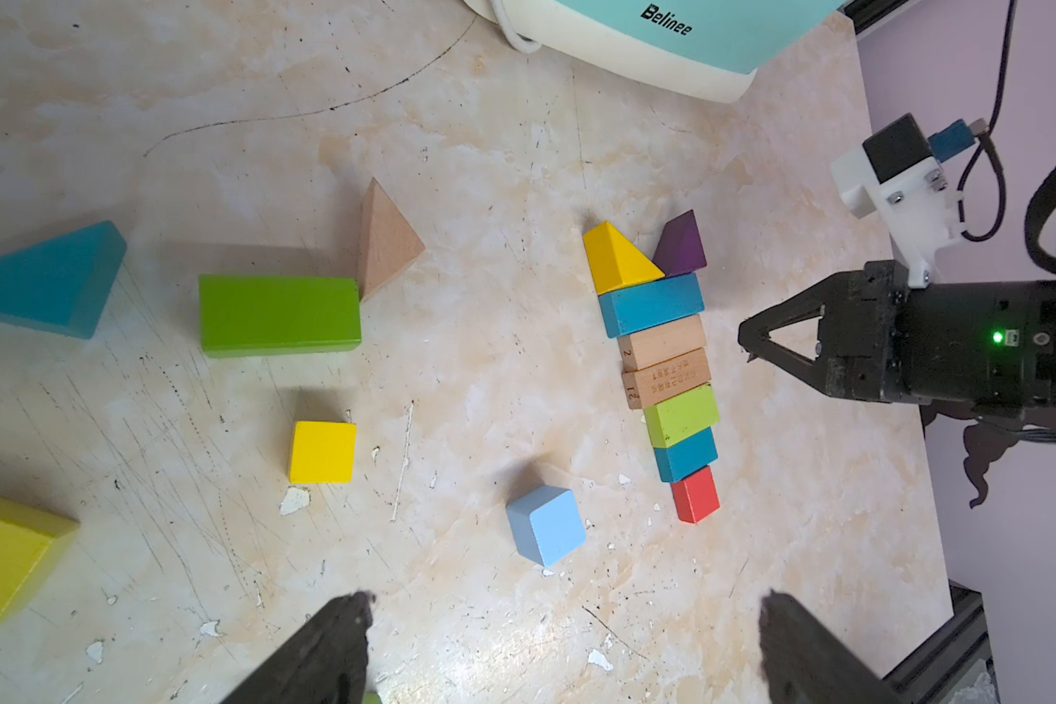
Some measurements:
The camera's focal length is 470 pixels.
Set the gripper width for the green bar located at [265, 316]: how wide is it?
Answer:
31 mm
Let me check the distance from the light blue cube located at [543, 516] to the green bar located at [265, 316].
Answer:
162 mm
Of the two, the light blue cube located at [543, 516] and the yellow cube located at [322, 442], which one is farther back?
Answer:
the light blue cube
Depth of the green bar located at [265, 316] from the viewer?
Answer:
199 mm
